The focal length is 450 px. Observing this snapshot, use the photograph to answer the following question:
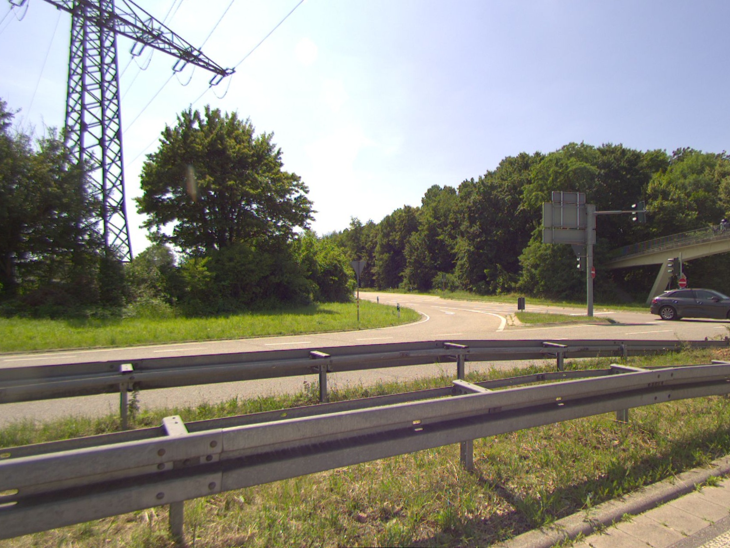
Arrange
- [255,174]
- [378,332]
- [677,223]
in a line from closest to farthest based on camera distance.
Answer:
1. [378,332]
2. [255,174]
3. [677,223]

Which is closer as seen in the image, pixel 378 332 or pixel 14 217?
pixel 378 332

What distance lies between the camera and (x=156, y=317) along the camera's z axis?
17.9m

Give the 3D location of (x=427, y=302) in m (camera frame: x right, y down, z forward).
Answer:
(6.21, 2.65, 43.79)

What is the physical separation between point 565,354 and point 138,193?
27.2m

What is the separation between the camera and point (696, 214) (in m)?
50.5

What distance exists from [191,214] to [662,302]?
2686 centimetres

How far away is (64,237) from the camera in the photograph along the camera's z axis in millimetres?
20778

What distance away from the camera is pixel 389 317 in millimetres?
22499

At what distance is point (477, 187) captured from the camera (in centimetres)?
6754

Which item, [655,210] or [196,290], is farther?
[655,210]

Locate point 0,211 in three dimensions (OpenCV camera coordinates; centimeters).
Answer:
(-1440, -237, 1873)

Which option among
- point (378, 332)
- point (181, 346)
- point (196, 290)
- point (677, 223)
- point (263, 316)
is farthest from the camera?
point (677, 223)

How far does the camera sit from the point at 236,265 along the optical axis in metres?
23.1

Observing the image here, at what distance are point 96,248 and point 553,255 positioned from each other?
46.1m

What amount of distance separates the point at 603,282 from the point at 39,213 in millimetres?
49347

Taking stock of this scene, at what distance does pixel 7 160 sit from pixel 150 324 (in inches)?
368

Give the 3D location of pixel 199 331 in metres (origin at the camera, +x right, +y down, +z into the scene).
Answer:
(-5.42, 1.82, 15.11)

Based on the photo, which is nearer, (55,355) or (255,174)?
(55,355)

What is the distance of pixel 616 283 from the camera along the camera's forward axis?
53151 millimetres

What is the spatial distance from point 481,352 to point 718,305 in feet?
69.9

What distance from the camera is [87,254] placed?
21312 millimetres

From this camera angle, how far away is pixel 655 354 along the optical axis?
8.26 m
